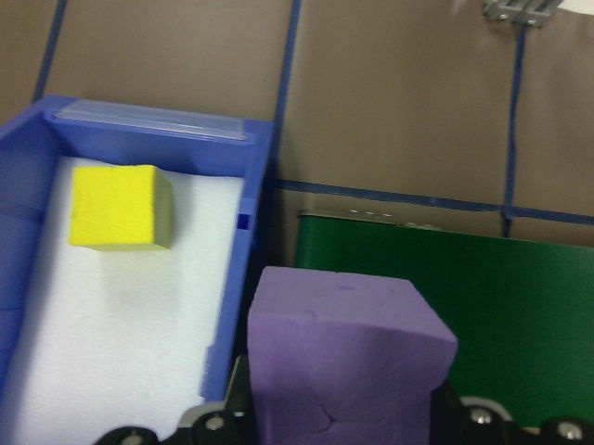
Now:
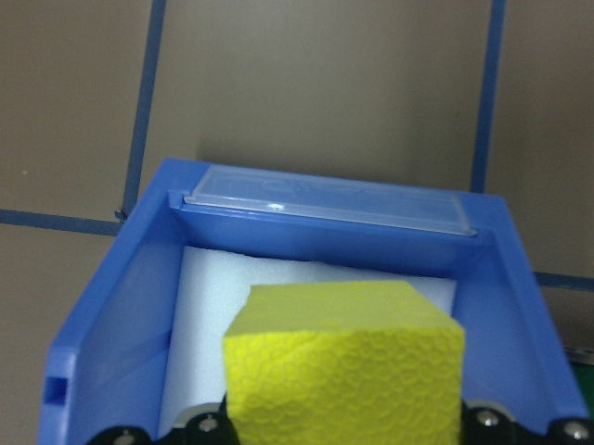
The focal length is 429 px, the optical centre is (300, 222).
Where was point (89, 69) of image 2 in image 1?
[3, 37]
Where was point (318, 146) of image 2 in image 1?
[171, 97]
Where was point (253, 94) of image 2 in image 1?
[125, 59]
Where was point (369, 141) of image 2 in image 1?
[208, 95]
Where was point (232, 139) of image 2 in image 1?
[107, 90]
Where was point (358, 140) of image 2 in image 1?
[200, 94]
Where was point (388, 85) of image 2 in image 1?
[224, 57]
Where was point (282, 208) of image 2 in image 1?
[120, 120]
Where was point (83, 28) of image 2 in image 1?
out of view
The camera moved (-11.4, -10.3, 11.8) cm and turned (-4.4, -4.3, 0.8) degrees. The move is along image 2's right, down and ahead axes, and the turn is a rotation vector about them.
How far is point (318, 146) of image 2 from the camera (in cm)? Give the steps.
Same point in image 1: (171, 97)
Lens distortion: small
Without the rotation = (171, 97) rotated by (4.4, 4.3, -0.8) degrees = (201, 65)
Disparity in x = 201 - 318 = -117 px
Pixels from centre = 201 - 300 = -99 px
Depth = (focal length · move right - pixels from centre · move ahead) / disparity = (429 · (-11.4) - (-99) · 11.8) / (-117) = (-4890.6 - (-1168.2)) / (-117) = -3722.4 / (-117) = 31.8 cm
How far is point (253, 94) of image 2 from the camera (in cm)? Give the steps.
Same point in image 1: (125, 59)
Lens distortion: small
Without the rotation = (125, 59) rotated by (4.4, 4.3, -0.8) degrees = (154, 28)
Disparity in x = 154 - 253 = -99 px
Pixels from centre = 154 - 300 = -146 px
Depth = (focal length · move right - pixels from centre · move ahead) / disparity = (429 · (-11.4) - (-146) · 11.8) / (-99) = (-4890.6 - (-1722.8)) / (-99) = -3167.8 / (-99) = 32.0 cm
